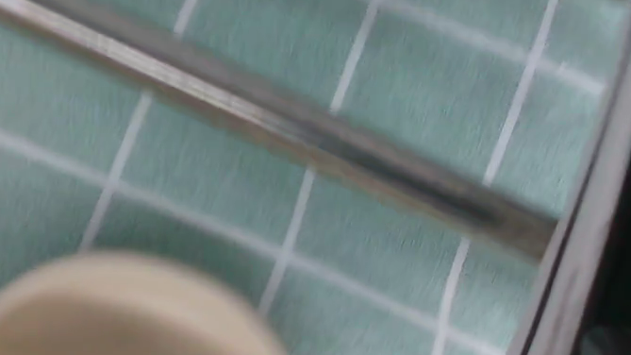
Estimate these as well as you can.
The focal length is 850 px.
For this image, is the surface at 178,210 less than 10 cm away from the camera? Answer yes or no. No.
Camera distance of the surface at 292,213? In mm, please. 212 mm.
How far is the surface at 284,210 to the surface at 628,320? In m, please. 0.112 m.
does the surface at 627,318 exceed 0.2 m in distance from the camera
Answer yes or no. No.
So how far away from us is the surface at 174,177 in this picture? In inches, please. 8.3 in.
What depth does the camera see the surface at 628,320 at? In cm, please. 11.2 cm.
